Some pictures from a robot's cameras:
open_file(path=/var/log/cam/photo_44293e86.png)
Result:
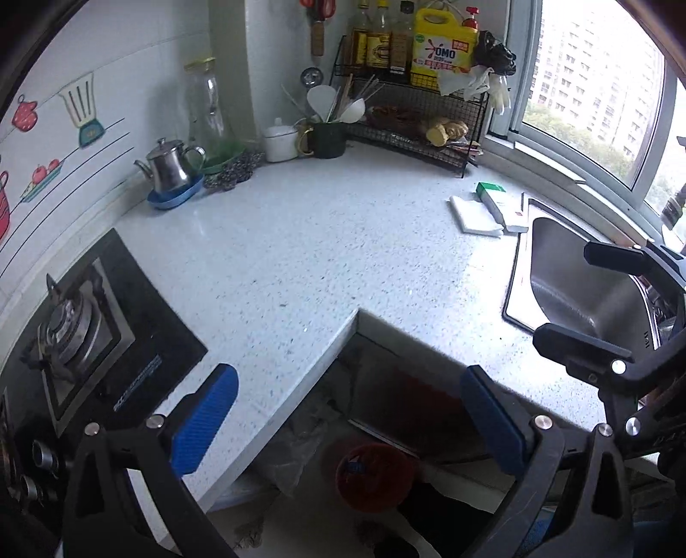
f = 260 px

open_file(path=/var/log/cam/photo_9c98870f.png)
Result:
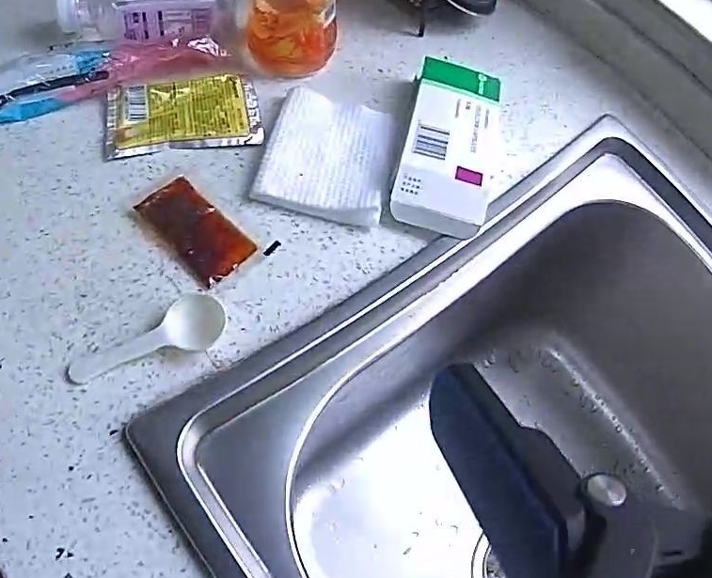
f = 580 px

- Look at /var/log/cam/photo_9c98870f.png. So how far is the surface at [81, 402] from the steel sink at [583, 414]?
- 44.4 centimeters
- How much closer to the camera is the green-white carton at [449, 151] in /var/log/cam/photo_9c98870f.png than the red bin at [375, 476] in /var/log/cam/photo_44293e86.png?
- 37.5 centimeters
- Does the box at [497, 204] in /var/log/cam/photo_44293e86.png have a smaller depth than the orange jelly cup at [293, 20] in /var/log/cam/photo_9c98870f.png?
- no
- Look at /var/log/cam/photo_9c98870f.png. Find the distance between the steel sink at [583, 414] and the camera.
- 51.1 centimeters
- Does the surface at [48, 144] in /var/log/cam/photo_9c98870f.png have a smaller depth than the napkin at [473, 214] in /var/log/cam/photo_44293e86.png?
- yes
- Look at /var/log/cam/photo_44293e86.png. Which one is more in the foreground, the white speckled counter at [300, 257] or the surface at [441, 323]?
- the surface at [441, 323]
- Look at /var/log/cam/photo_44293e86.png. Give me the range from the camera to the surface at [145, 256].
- 32.0 centimeters
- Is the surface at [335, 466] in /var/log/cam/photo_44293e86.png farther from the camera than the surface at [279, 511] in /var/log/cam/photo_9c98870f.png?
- yes
